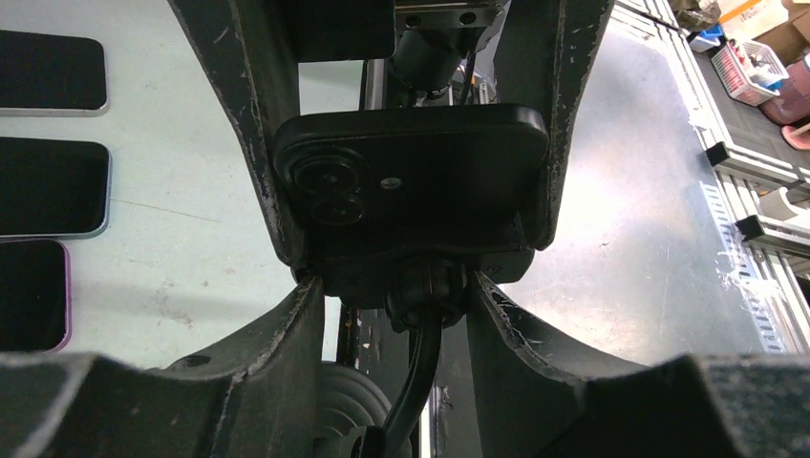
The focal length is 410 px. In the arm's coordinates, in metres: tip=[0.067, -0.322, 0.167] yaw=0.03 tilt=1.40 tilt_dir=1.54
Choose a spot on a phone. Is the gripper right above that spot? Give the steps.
Phone: pixel (54, 171)
Going straight down, the gripper lands at: (401, 278)
Gap right in the image: about -0.187 m
Gap up in the image: about 0.107 m
Image right, in the arm's axes = (cos(yaw), sin(yaw)) = (cos(0.03), sin(0.03)) = (1.000, 0.030)
Image up, in the arm's axes = (-sin(yaw), cos(yaw)) = (-0.030, 1.000)
Move = gap right * image right + gap up * image up = -0.187 * (1.000, 0.030) + 0.107 * (-0.030, 1.000) = (-0.190, 0.101) m
Target = tip + move = (0.067, -0.322) + (-0.190, 0.101) = (-0.123, -0.221) m
Distance to move = sqrt((-0.190)^2 + 0.101^2) = 0.215 m
Lined up (within 0.02 m)? 0.215 >= 0.02, so no
